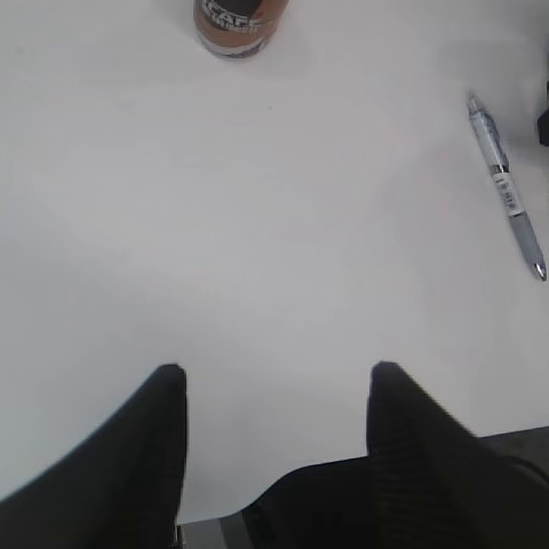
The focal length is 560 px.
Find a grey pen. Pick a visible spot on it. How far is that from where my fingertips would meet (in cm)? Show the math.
Where the fingertips would meet: at (278, 404), depth ≈ 12.0 cm
Grey pen: at (485, 128), depth ≈ 42.6 cm
Forward = object depth − fingertip depth = 42.6 − 12.0 = 30.6 cm
Right of the fingertips ≈ 16.2 cm
Down from the fingertips ≈ -12.8 cm
Straight-line distance = √(forward² + right² + down²) = √(30.6² + 16.2² + (-12.8)²) = 36.9 cm
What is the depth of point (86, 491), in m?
0.073
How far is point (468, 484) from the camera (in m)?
0.075
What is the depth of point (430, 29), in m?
0.432
